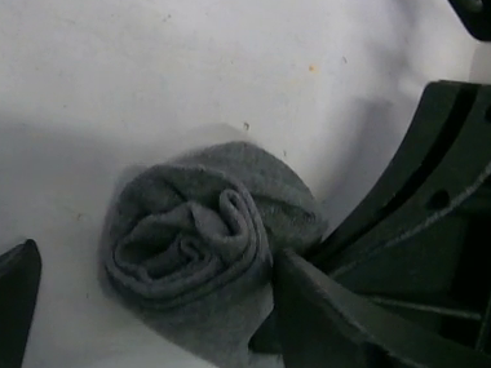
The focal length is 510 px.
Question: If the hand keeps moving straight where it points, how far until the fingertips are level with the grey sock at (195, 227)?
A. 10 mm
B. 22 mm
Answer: A

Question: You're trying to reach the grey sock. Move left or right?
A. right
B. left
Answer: A

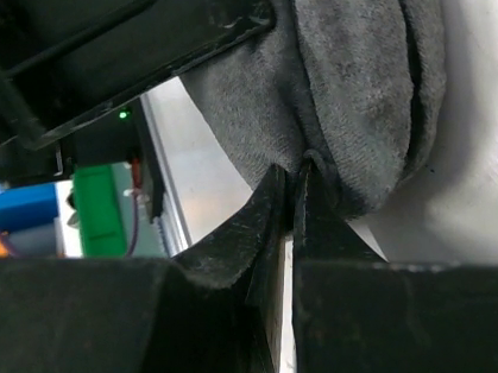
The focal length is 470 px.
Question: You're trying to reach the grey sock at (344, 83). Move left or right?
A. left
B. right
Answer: B

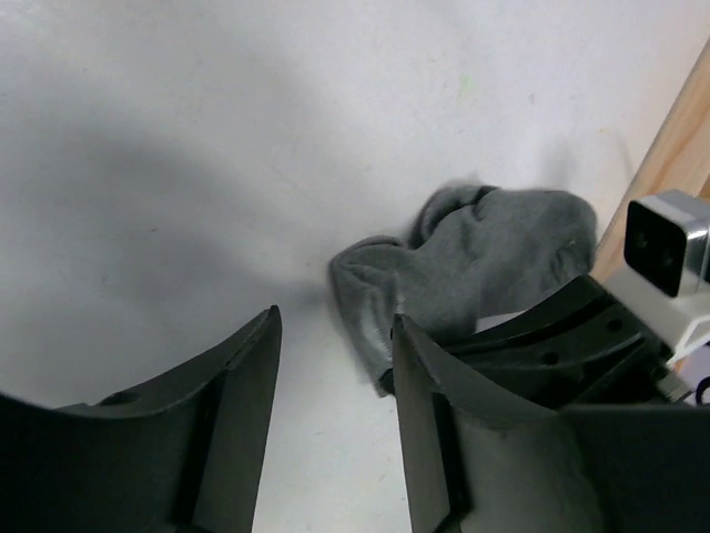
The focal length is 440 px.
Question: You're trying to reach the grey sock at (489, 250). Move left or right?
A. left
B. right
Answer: B

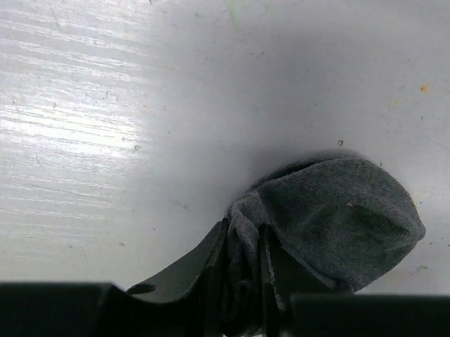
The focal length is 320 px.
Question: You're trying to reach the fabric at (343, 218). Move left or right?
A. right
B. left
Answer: A

